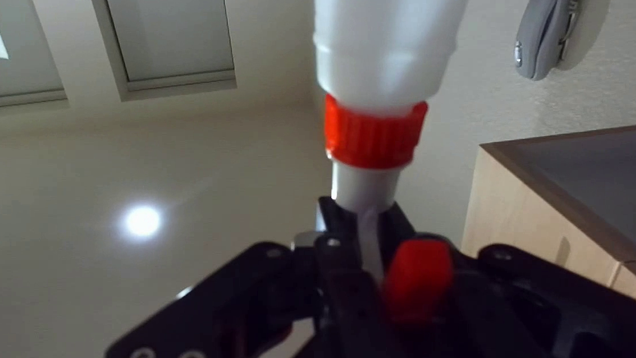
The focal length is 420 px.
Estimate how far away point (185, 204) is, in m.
3.443
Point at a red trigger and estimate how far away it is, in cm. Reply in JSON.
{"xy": [417, 281], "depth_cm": 10.5}
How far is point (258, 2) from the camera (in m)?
4.092
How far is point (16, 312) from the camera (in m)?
2.646
